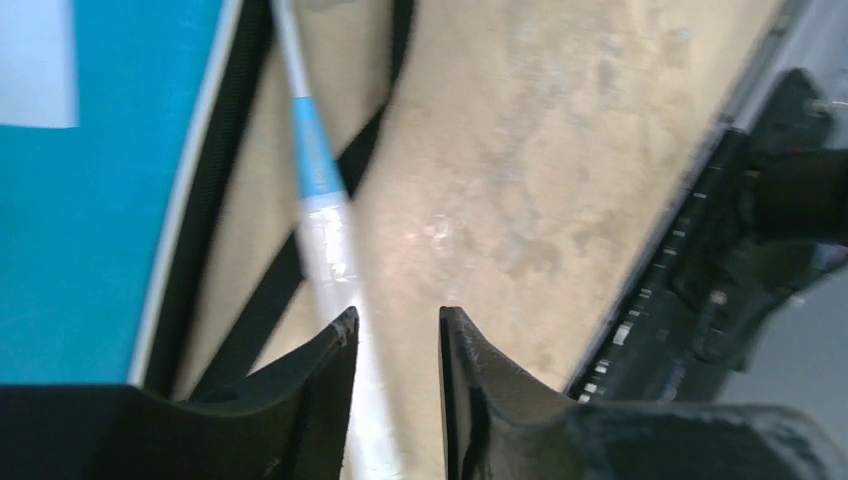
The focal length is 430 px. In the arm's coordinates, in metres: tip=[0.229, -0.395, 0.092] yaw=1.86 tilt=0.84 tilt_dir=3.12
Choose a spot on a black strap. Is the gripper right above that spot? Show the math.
Black strap: at (239, 349)
Where the gripper would land: (365, 286)
Error right in the picture ≈ -0.060 m
Error up in the picture ≈ -0.028 m
Picture right, in the arm's axes = (cos(yaw), sin(yaw)) = (cos(1.86), sin(1.86)) = (-0.285, 0.958)
Picture up, in the arm's axes = (-sin(yaw), cos(yaw)) = (-0.958, -0.285)
Move = error right * picture right + error up * picture up = -0.060 * (-0.285, 0.958) + (-0.028) * (-0.958, -0.285) = (0.044, -0.049) m
Target = tip + move = (0.229, -0.395) + (0.044, -0.049) = (0.273, -0.444) m
Distance to move = sqrt(0.044^2 + (-0.049)^2) = 0.066 m
Lined up (within 0.02 m)? 0.066 >= 0.02, so no
